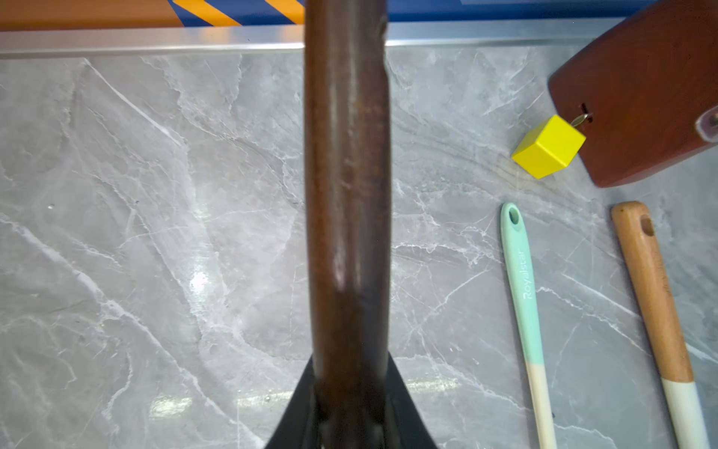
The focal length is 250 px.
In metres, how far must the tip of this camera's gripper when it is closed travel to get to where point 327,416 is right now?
0.030

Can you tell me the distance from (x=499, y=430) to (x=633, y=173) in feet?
0.682

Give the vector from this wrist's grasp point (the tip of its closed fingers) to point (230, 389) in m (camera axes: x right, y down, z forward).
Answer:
(-0.089, 0.065, 0.088)

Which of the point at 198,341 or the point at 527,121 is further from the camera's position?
the point at 527,121

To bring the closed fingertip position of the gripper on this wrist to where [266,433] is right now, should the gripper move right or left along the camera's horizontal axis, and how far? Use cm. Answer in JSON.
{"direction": "left", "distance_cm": 6.1}

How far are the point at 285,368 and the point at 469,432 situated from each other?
142 mm

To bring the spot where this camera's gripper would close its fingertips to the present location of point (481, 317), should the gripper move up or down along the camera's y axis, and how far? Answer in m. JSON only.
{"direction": "down", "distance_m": 0.021}

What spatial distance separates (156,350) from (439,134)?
27.5cm

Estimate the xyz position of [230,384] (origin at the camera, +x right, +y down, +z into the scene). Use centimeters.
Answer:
(-8.8, 11.2, 18.3)

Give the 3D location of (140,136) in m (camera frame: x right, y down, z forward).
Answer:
(-0.177, -0.066, 0.212)

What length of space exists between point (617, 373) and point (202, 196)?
1.151 feet

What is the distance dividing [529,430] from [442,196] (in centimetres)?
17.4

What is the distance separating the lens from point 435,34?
23.8 cm

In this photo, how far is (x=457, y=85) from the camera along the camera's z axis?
0.750 feet

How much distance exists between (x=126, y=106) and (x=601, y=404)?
0.442 m

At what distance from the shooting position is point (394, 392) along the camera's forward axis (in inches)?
2.80

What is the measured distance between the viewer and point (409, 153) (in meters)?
0.216

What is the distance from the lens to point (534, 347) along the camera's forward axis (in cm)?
18.4

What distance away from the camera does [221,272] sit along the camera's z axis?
196 mm

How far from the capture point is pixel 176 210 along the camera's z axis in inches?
7.98

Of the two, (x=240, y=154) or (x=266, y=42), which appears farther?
(x=266, y=42)

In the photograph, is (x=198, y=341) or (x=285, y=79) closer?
(x=198, y=341)

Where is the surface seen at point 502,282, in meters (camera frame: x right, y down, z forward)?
(0.122, 0.047, 0.202)

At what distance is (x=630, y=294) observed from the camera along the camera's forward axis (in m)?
0.204

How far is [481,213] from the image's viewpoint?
210 mm
